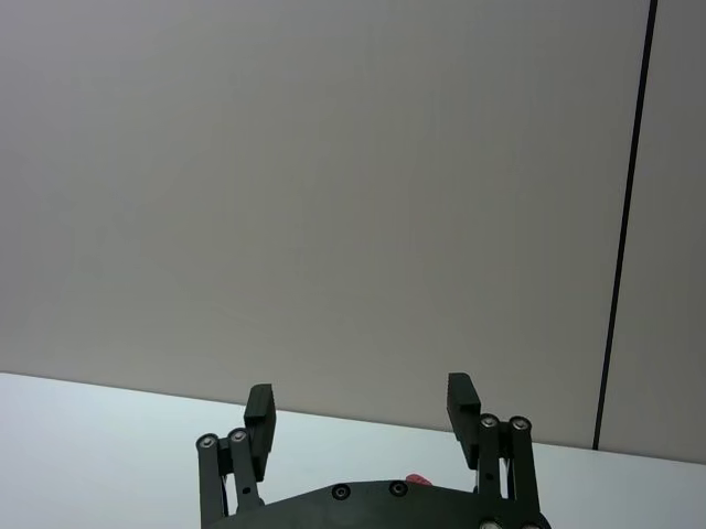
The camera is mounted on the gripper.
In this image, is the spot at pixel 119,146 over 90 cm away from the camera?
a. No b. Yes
a
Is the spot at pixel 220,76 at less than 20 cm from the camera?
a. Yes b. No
b
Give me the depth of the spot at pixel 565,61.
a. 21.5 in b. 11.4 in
b
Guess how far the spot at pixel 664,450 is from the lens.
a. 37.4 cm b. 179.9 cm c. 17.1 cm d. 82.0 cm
a
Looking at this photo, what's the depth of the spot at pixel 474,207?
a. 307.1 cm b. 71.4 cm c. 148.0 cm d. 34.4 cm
d
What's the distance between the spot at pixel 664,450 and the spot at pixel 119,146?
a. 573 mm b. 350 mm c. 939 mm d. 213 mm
a
